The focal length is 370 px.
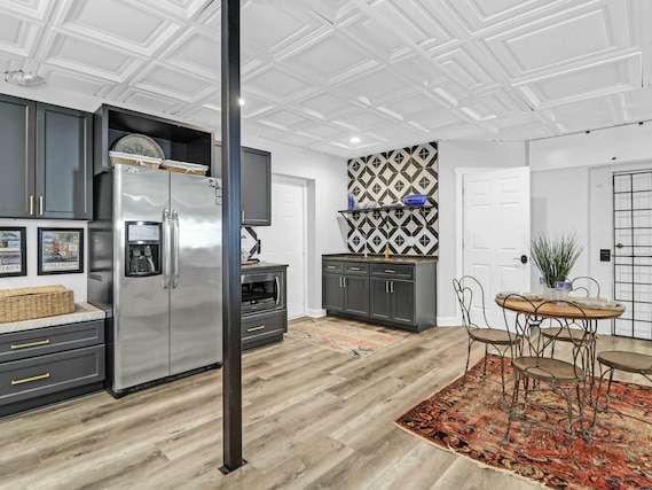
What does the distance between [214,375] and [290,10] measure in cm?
304

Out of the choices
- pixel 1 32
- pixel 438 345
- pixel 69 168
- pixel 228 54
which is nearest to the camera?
pixel 228 54

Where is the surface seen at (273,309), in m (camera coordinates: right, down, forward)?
(-0.62, 0.76, 4.39)

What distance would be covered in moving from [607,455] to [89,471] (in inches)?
116

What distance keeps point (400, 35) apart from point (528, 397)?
291 centimetres

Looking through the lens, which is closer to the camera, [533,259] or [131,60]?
[131,60]

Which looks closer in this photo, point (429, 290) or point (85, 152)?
point (85, 152)

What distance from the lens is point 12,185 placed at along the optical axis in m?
3.00

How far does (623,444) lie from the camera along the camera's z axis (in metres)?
2.26

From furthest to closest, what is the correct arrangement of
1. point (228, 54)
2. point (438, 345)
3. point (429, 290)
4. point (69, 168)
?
1. point (429, 290)
2. point (438, 345)
3. point (69, 168)
4. point (228, 54)

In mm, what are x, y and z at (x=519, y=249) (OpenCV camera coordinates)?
(2546, 60, 4855)

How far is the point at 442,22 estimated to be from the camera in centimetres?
247

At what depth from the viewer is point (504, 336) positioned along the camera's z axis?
304 centimetres

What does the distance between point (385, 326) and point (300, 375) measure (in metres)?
2.17

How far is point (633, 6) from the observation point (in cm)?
230

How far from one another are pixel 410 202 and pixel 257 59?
3216 millimetres

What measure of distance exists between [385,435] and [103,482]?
63.7 inches

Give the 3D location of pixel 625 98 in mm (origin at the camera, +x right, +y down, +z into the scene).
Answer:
(3024, -1482, 3722)

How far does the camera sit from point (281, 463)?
212cm

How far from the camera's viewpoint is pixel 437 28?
100 inches

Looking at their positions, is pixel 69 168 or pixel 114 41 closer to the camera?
pixel 114 41

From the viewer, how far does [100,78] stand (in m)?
3.22

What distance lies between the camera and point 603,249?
189 inches
